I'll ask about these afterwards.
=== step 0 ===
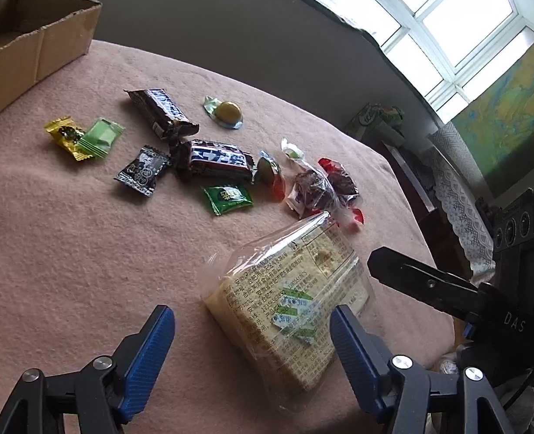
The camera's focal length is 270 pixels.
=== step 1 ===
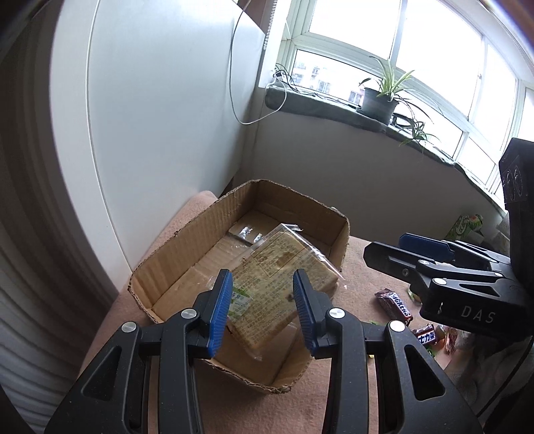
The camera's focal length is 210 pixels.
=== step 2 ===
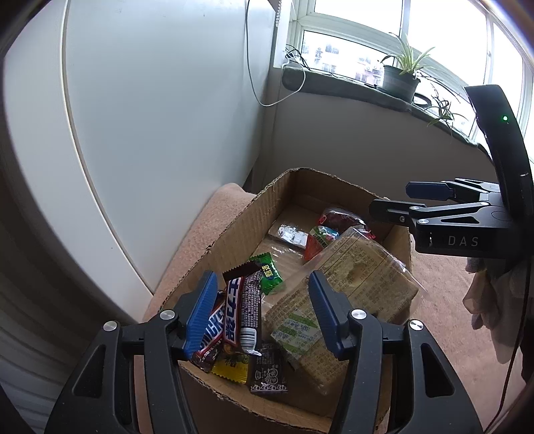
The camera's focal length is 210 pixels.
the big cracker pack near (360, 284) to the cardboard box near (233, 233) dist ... 0.116m
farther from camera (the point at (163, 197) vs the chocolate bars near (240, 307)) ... the point at (163, 197)
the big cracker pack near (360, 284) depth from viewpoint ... 0.129m
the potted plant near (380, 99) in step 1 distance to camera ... 0.562m
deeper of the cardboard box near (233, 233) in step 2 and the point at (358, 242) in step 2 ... the cardboard box near (233, 233) in step 2
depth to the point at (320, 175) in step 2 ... 0.260m
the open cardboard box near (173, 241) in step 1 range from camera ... 0.206m
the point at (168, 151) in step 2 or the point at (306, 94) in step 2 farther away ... the point at (306, 94) in step 2
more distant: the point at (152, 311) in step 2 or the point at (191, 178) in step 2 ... the point at (191, 178) in step 2
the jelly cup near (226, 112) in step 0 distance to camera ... 0.263m
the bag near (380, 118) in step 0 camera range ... 0.884m
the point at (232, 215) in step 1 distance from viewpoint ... 0.308m
